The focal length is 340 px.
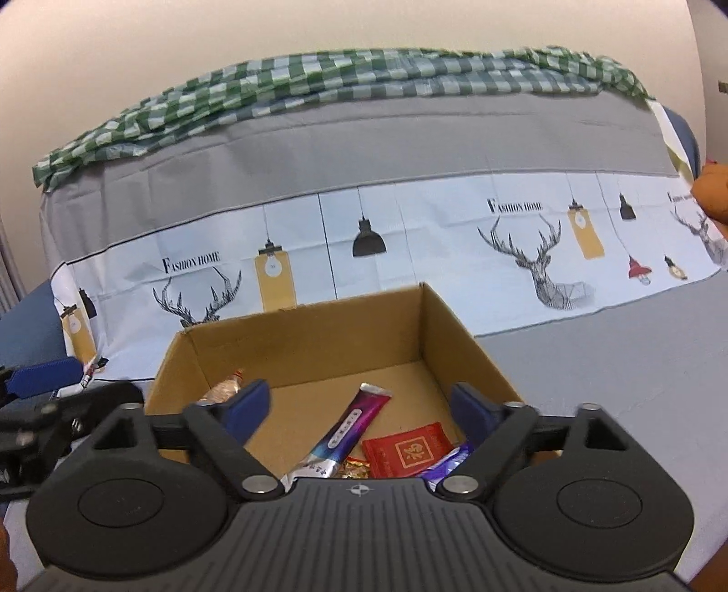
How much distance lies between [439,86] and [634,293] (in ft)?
1.86

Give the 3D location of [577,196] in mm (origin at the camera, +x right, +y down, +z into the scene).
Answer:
(462, -241, 607)

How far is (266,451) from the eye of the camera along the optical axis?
297mm

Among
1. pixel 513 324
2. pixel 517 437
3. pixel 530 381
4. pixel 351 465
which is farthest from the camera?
pixel 513 324

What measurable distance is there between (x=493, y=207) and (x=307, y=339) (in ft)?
1.45

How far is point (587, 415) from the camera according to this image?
77mm

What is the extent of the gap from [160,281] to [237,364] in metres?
0.31

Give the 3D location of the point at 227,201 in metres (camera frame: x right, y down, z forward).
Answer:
(-0.246, -0.189, 0.551)

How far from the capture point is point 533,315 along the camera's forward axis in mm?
508

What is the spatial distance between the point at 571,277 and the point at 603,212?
0.22 meters

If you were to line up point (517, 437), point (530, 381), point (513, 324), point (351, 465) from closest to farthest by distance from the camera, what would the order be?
point (517, 437), point (351, 465), point (530, 381), point (513, 324)

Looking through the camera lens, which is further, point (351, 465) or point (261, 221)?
point (261, 221)

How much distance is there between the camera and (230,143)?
0.53 m

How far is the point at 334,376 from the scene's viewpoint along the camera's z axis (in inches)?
15.23

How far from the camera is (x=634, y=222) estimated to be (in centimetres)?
60.8

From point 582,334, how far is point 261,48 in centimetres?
86.7

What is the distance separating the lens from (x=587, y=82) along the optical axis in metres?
0.60

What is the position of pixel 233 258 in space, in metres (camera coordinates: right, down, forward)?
(-0.230, -0.084, 0.558)

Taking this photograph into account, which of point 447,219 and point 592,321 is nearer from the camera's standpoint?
point 592,321

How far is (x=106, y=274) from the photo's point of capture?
0.50m

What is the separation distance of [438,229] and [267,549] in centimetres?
58.8

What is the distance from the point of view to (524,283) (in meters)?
0.56

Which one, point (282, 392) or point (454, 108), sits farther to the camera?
point (454, 108)
